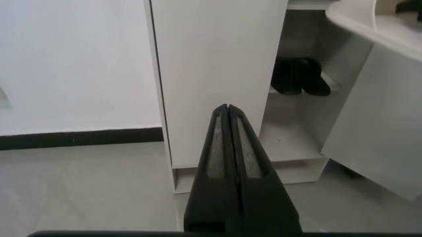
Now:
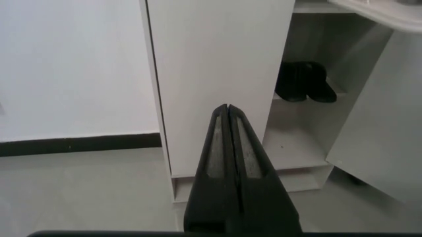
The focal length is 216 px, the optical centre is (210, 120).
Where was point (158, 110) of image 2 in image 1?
[160, 102]
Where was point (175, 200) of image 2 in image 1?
[175, 191]
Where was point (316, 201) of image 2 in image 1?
[311, 192]
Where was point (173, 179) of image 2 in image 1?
[173, 170]
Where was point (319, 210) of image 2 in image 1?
[314, 201]
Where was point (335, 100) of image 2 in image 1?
[329, 93]
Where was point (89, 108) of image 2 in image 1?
[92, 103]
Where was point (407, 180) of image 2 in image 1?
[396, 170]
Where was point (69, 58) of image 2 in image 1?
[73, 54]
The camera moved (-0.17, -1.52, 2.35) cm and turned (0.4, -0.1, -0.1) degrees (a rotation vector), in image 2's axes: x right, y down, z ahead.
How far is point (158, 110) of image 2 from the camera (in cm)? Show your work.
Same point in image 1: (160, 102)
Lens distortion: small
With the camera's turn undone = (160, 102) rotated by (-0.4, 0.1, 0.1) degrees = (160, 103)
Shift in y = 103 - 110 = -7 px, too small to triangulate
Depth ≈ 41.7 cm
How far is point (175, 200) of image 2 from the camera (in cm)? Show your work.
Same point in image 1: (175, 191)
Lens distortion: small
With the camera's turn undone = (175, 191) rotated by (-0.4, 0.1, 0.1) degrees = (175, 193)
Shift in y = 193 - 200 = -7 px, too small to triangulate
Depth ≈ 66.1 cm
